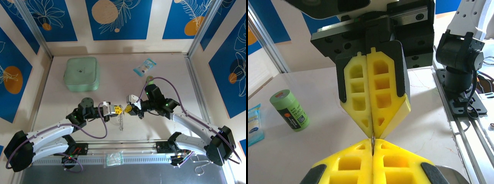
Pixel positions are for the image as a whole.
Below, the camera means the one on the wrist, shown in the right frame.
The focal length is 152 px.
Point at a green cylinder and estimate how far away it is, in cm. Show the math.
Position in the image: (289, 110)
Edges: (276, 92), (305, 128)
Apparent size = √((305 − 276)² + (128 − 92)²) = 46 px
Physical size ≈ 11.6 cm
Distance from the camera = focal length × physical size ÷ apparent size = 152 × 11.6 ÷ 46 = 38.3 cm
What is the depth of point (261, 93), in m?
0.617
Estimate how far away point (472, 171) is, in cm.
24.7
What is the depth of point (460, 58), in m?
0.305
